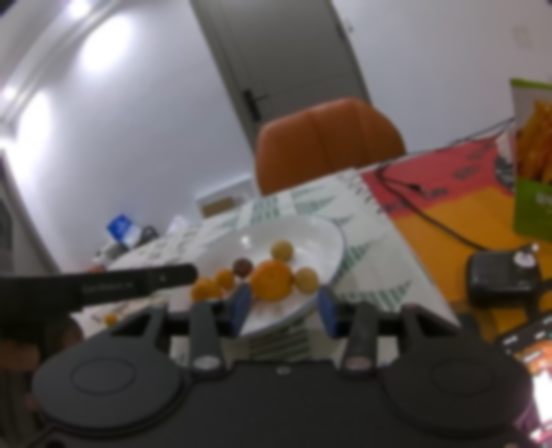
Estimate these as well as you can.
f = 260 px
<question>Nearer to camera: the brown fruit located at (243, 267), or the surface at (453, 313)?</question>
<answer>the surface at (453, 313)</answer>
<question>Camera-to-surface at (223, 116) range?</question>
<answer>160 centimeters</answer>
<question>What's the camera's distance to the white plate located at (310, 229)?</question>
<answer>31 centimeters</answer>
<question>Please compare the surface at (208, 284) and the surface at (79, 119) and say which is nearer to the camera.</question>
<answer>the surface at (208, 284)</answer>
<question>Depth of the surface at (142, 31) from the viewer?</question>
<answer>126 centimeters</answer>
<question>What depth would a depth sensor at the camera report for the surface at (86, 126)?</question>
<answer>153 centimeters</answer>
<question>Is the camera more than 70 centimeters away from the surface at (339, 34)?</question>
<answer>yes</answer>
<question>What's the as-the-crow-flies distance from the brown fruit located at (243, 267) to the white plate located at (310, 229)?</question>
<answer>9 centimeters</answer>
